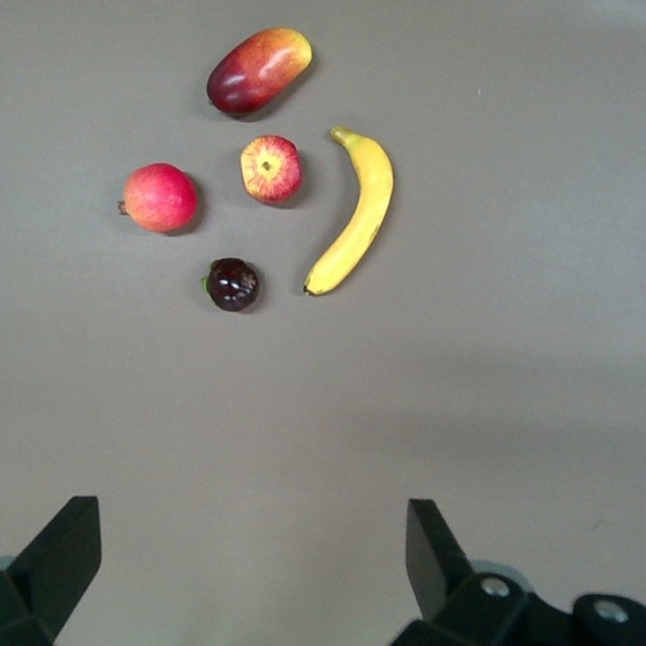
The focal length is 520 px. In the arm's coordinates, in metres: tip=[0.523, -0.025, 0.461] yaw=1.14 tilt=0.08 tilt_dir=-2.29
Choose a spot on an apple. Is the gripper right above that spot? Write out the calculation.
Apple: at (272, 168)
Going straight down, the gripper lands at: (307, 355)
Gap right in the image ≈ -0.033 m
Gap up in the image ≈ 0.205 m
Image right, in the arm's axes = (cos(yaw), sin(yaw)) = (cos(1.14), sin(1.14)) = (0.418, 0.909)
Image up, in the arm's axes = (-sin(yaw), cos(yaw)) = (-0.909, 0.418)
Move = gap right · image right + gap up · image up = -0.033 · (0.418, 0.909) + 0.205 · (-0.909, 0.418) = (-0.200, 0.056) m
Goal = tip + move = (0.523, -0.025) + (-0.200, 0.056) = (0.323, 0.031) m
Length of the move = √((-0.200)² + 0.056²) = 0.208 m
Lined up (within 0.02 m)? 0.208 ≥ 0.02, so no
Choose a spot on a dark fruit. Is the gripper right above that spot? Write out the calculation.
Dark fruit: at (233, 284)
Going straight down, the gripper lands at: (307, 355)
Gap right in the image ≈ -0.080 m
Gap up in the image ≈ 0.084 m
Image right, in the arm's axes = (cos(yaw), sin(yaw)) = (cos(1.14), sin(1.14)) = (0.418, 0.909)
Image up, in the arm's axes = (-sin(yaw), cos(yaw)) = (-0.909, 0.418)
Move = gap right · image right + gap up · image up = -0.080 · (0.418, 0.909) + 0.084 · (-0.909, 0.418) = (-0.110, -0.038) m
Goal = tip + move = (0.523, -0.025) + (-0.110, -0.038) = (0.413, -0.063) m
Length of the move = √((-0.110)² + (-0.038)²) = 0.116 m
Lined up (within 0.02 m)? 0.116 ≥ 0.02, so no
